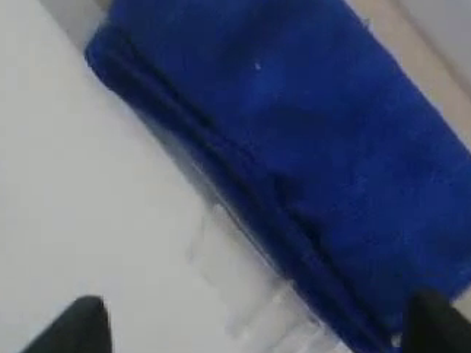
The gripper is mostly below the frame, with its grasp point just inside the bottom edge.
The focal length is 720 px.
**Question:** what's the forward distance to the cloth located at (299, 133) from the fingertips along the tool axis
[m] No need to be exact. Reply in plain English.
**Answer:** The cloth located at (299, 133) lies ahead of the gripper tips, along the gripper axis, by 0.10 m.

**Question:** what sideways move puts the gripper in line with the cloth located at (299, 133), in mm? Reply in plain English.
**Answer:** The left-right offset of the cloth located at (299, 133) with respect to the end effector is 13 mm to the right.

